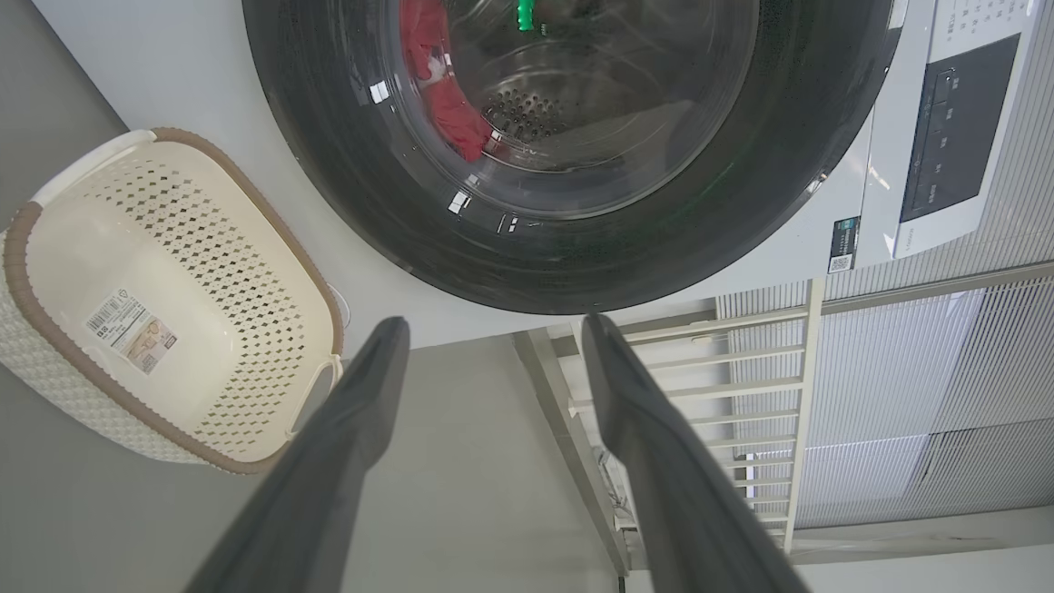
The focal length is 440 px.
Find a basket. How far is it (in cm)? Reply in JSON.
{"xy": [145, 299], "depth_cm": 46.8}
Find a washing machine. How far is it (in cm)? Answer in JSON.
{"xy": [553, 128], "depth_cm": 46.7}
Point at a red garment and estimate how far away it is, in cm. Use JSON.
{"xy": [464, 128], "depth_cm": 46.6}
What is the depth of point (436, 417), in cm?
103.6
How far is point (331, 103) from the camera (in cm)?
38.6
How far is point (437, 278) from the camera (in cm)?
46.9
